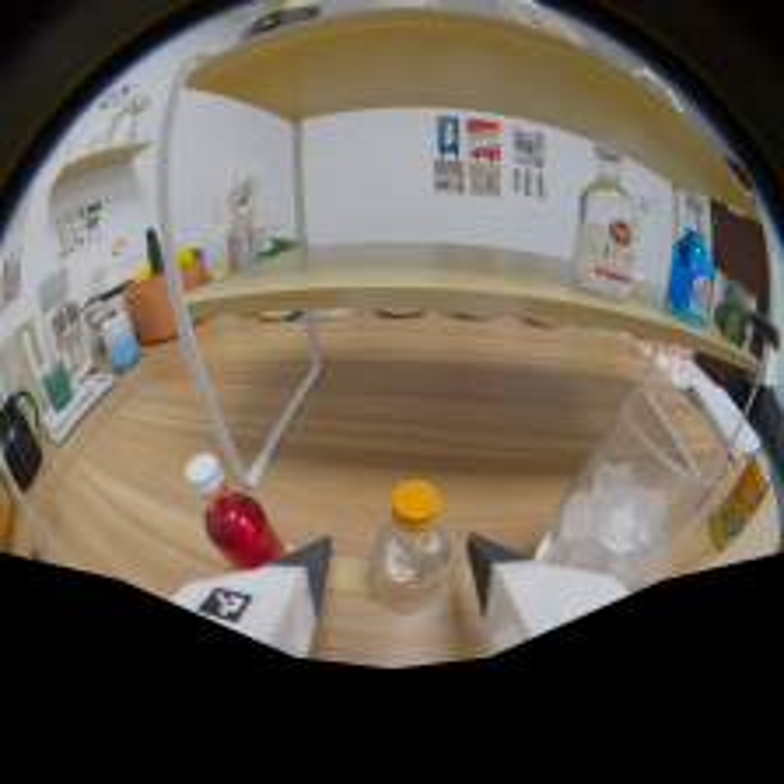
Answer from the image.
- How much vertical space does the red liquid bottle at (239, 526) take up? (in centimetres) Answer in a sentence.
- Its top is 9.7 centimeters up.
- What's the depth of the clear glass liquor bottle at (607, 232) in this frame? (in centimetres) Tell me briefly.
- Roughly 10.8 centimeters.
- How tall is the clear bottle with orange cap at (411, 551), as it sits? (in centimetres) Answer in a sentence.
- Its top is 9.7 centimeters up.
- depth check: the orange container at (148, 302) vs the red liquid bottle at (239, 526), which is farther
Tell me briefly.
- the orange container
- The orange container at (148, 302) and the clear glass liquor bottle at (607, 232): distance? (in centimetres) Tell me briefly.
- About 70.5 centimeters apart.
